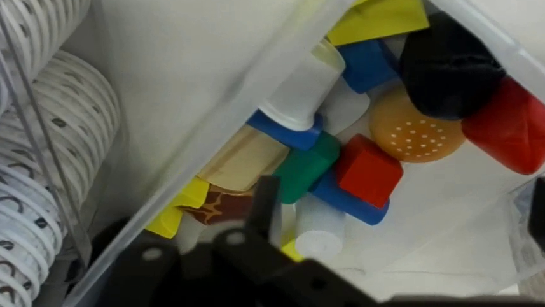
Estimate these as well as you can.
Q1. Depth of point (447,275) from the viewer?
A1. 47.2 cm

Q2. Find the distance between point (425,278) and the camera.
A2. 47.1 cm

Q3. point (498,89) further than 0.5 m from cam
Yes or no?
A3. No

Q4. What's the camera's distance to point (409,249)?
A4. 44.7 cm

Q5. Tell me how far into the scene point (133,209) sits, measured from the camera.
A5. 44.0 cm

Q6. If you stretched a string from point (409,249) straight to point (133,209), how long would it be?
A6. 26.3 cm

